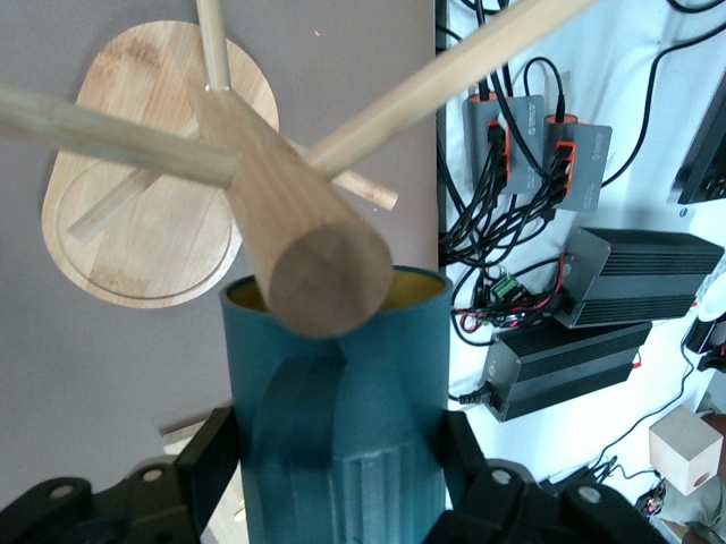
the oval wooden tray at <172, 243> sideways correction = Left by 14.4cm.
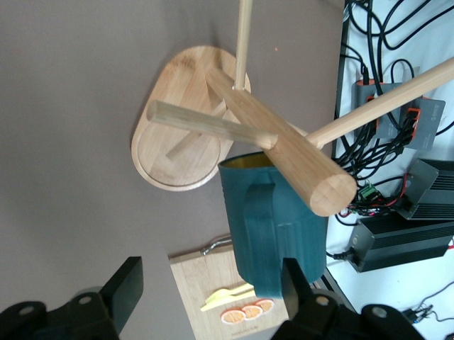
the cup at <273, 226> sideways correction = Right by 3.8cm.
